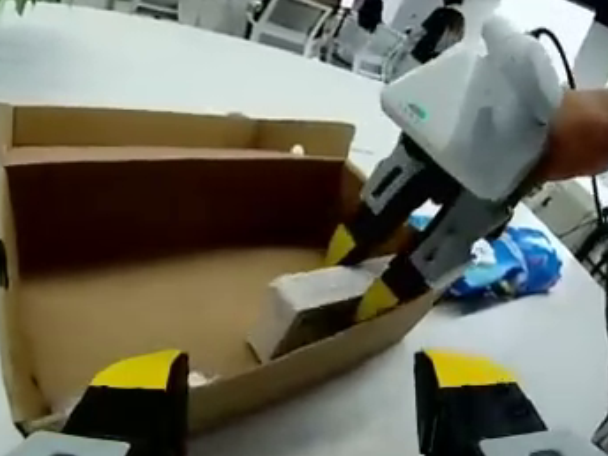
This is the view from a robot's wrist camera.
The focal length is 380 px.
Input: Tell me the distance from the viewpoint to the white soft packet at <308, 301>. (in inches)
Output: ~8.6 in.
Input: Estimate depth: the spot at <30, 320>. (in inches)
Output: ~7.5 in.
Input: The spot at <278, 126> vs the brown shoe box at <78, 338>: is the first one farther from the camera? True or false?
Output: True.
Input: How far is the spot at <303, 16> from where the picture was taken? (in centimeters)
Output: ~244.8 cm.
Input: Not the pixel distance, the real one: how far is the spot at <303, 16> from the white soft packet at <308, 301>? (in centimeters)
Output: ~274.5 cm.
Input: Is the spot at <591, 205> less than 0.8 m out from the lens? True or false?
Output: False.
